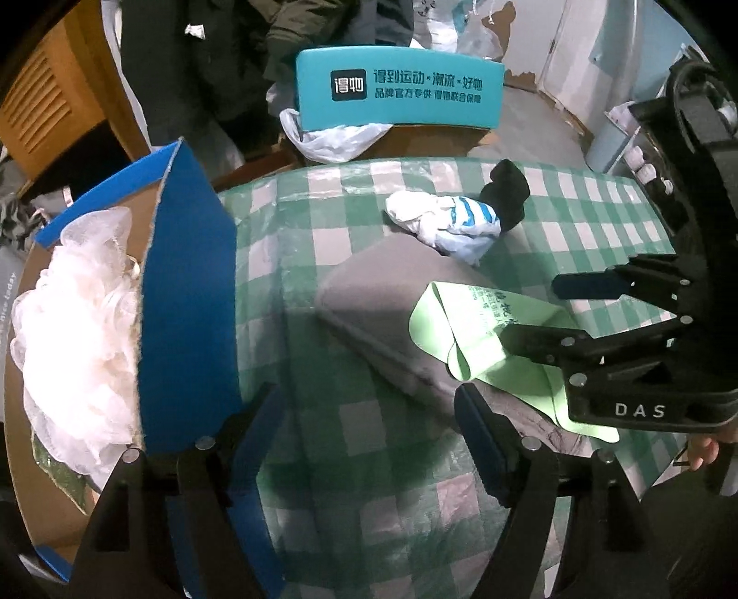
What's the as-the-crow-flies distance from the spot at pixel <303, 478> to the spot at pixel <219, 325>, in inches? Format: JSON

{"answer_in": 4.5}

what is distance of the spot at pixel <233, 446> to the camera
Measure in inches. Format: JSON

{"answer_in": 2.7}

Which object lies further away from the lens, the spot at pixel <244, 424> or the spot at pixel <303, 478>? Format: JSON

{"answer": "spot at pixel <303, 478>"}

Would you say the spot at pixel <408, 466> sits under 10 inches away from the camera? Format: JSON

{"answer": true}

The spot at pixel <583, 343>: less than 2 inches from camera? Format: JSON

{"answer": false}

Length of the straight line joining the spot at pixel <408, 466> and the spot at pixel <233, 446>, in inches? Format: JSON

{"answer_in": 5.3}

